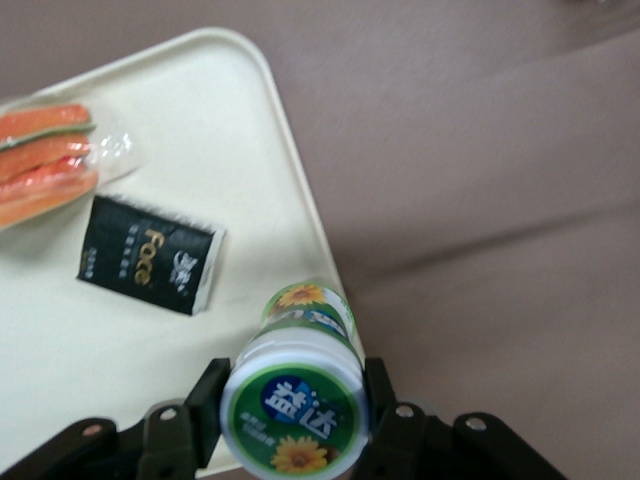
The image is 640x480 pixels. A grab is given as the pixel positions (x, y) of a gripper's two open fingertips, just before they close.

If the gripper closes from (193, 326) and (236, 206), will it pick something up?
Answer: Yes

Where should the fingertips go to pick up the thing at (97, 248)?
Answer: [[158, 182], [159, 311]]

